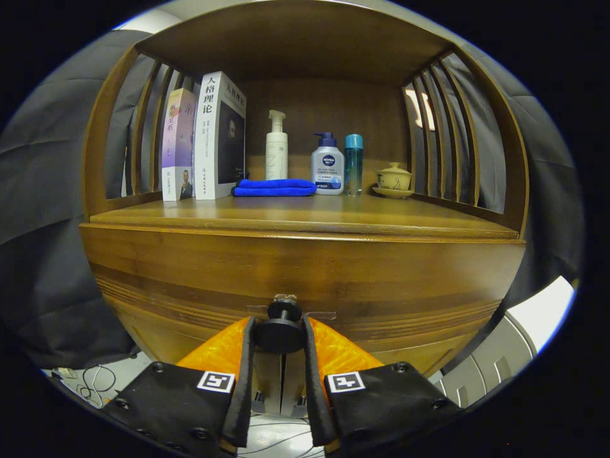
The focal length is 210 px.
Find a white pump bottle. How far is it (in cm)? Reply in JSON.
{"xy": [276, 149], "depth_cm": 37.6}
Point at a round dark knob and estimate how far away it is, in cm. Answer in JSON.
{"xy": [281, 331], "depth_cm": 12.6}
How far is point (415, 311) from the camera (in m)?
0.16
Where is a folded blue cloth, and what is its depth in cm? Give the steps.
Pixel: (276, 188)
Endpoints: (234, 187), (316, 187)
Size in pixels = 316 − 234 = 82 px
Real size ≈ 14.0 cm
Distance = focal length × real size ÷ size in pixels = 210 × 14.0 ÷ 82 = 35.9 cm
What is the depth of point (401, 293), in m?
0.16
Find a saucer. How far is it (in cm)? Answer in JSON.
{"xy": [393, 193], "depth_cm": 37.3}
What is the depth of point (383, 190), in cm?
38.1
